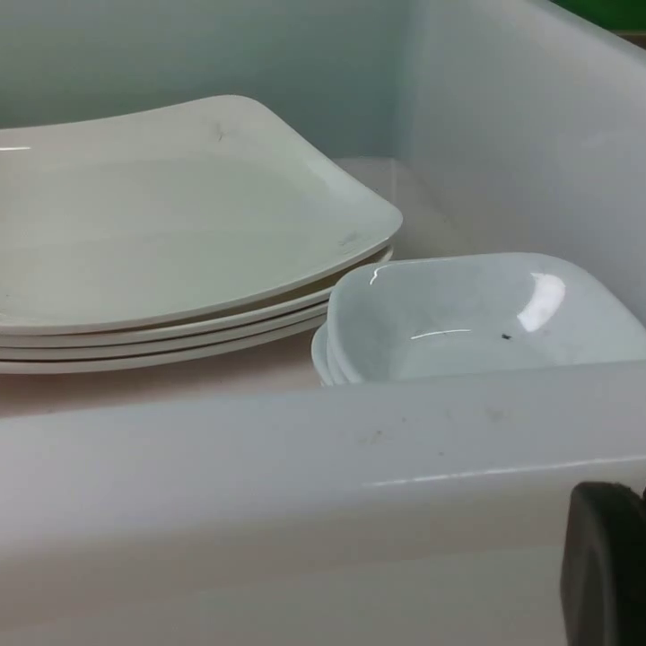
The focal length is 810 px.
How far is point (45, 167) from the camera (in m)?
0.507
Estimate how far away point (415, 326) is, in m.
0.357
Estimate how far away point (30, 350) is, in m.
0.341
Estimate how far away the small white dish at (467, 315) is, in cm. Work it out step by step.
Actual size: about 12.2 cm
Opposite edges: (328, 326), (620, 302)
Apparent size = sqrt((620 - 328)^2 + (326 - 302)^2) = 293 px
Distance = focal length * actual size / apparent size = 810 * 12.2 / 293 = 33.7 cm
